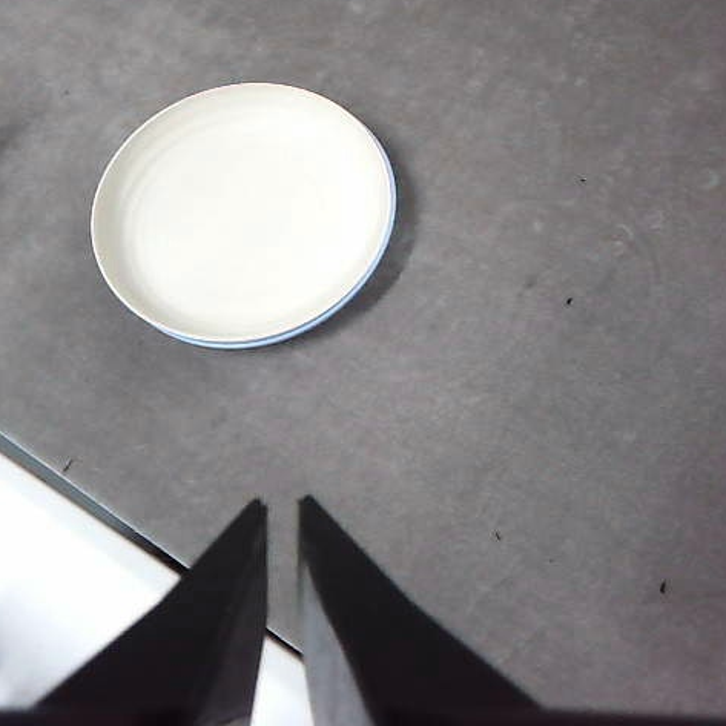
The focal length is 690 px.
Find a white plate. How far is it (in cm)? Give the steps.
Location: (241, 220)
Edges: (141, 315), (345, 111)
Size in pixels = √((345 − 141)² + (315 − 111)²) = 288 px
Actual size ≈ 19.6 cm
Depth = focal length × actual size / size in pixels = 690 × 19.6 / 288 = 47.0 cm
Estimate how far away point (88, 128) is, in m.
0.562
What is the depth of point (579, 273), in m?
0.422
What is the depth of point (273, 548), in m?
0.400
